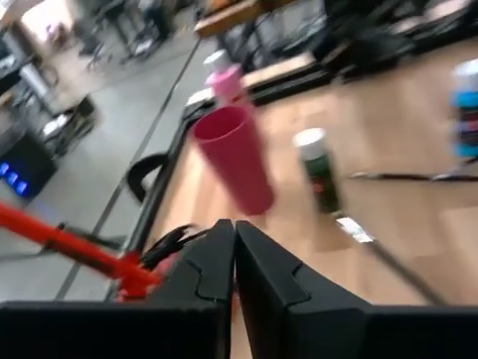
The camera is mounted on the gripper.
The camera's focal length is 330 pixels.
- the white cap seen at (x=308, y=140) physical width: 3.0 centimetres
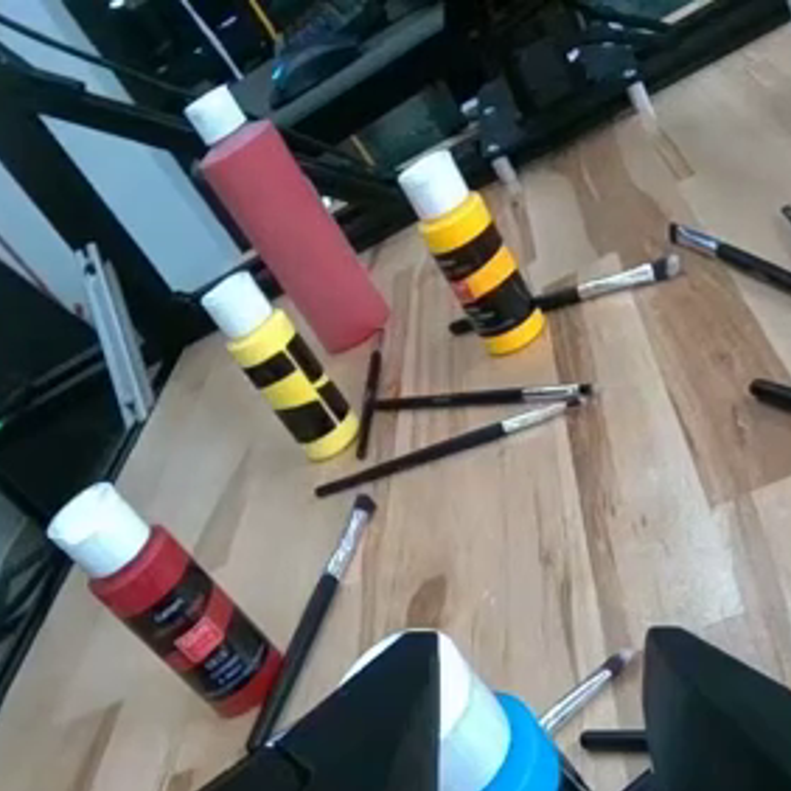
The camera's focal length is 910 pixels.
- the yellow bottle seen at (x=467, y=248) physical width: 3.2 centimetres
